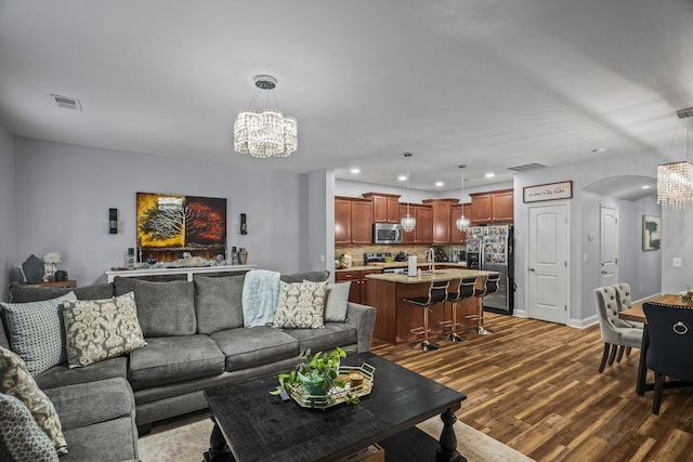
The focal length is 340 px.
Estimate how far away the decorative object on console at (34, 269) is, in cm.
404.7
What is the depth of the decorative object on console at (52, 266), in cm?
430.9
